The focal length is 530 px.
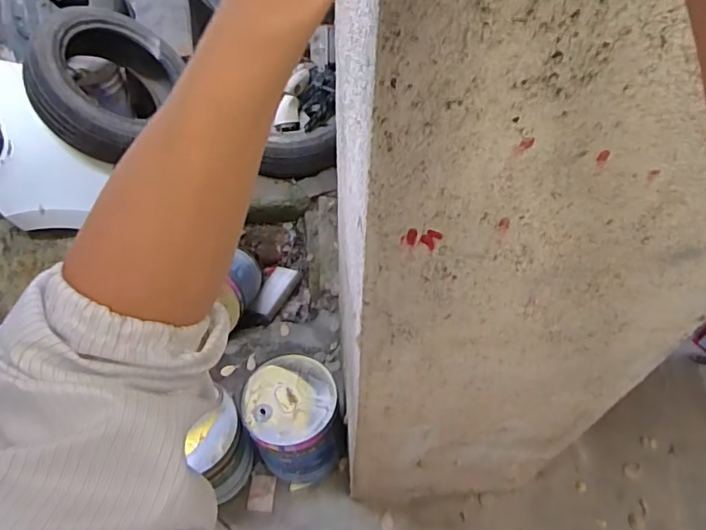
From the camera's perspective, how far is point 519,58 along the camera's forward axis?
1.289 ft

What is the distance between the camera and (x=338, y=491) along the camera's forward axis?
156.1 centimetres

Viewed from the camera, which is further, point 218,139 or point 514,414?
point 514,414

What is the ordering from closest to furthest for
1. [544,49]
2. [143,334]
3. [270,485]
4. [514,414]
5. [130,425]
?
[130,425], [143,334], [544,49], [514,414], [270,485]

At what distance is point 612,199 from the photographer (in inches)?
21.05

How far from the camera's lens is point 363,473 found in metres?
1.296

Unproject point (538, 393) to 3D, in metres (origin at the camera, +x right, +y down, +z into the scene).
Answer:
(0.338, 0.234, 0.959)

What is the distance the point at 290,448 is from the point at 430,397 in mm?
556

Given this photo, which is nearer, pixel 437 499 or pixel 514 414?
pixel 514 414

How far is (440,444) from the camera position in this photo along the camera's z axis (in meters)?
1.151

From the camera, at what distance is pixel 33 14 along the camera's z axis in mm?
2053

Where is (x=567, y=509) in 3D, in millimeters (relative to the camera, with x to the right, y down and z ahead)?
(663, 756, 1628)

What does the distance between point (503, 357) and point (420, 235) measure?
1.160ft

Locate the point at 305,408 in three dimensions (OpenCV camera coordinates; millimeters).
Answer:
(-125, 378, 1385)

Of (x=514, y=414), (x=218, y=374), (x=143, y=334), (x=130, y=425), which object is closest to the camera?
(x=130, y=425)

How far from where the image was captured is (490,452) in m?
1.243

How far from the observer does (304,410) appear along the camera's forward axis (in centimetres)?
138.4

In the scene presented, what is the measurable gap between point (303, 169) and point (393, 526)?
139.1 cm

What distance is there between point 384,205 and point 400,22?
187 mm

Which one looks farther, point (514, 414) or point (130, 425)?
point (514, 414)

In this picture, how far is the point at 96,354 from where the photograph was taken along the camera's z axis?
26.0cm

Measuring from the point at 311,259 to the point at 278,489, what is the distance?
868mm

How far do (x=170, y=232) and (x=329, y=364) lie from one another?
157.5 centimetres
